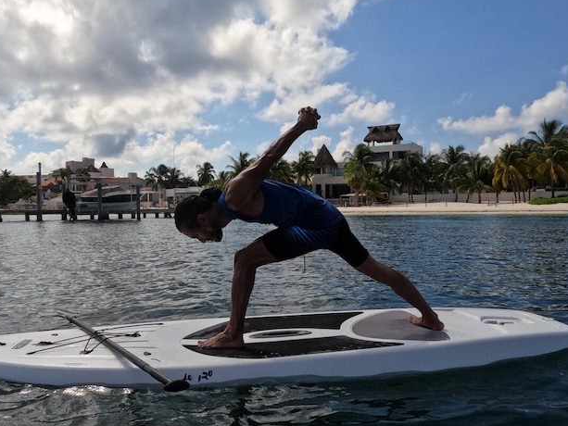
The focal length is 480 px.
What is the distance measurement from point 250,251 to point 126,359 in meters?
1.54

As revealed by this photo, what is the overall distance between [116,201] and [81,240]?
42.7 m

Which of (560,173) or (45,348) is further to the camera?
(560,173)

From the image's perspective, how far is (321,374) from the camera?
4.40 m

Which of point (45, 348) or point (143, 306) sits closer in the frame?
point (45, 348)

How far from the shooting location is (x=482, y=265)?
14.2 metres

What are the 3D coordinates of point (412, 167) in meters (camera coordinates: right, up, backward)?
(21.02, 7.46, -78.33)

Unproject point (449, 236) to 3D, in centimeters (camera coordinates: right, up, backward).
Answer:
(891, -128, -2569)

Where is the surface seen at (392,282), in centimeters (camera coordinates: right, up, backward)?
(107, -69, -470)

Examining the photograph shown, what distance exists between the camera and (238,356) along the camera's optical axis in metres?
4.44

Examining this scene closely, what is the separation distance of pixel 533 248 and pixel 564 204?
137ft

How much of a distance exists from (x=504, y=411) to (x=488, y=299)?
565 centimetres

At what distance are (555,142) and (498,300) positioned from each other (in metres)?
61.5

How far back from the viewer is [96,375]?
433cm

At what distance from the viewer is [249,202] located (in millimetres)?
4111

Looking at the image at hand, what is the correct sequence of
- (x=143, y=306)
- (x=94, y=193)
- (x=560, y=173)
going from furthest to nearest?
1. (x=94, y=193)
2. (x=560, y=173)
3. (x=143, y=306)

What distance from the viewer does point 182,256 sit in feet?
60.8

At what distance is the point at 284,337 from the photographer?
505 cm

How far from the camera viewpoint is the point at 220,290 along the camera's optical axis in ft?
35.3

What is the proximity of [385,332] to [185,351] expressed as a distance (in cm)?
208

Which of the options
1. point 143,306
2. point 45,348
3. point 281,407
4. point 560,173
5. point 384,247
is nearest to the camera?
point 281,407

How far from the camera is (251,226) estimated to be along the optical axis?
1857 inches

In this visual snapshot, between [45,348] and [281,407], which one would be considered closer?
[281,407]
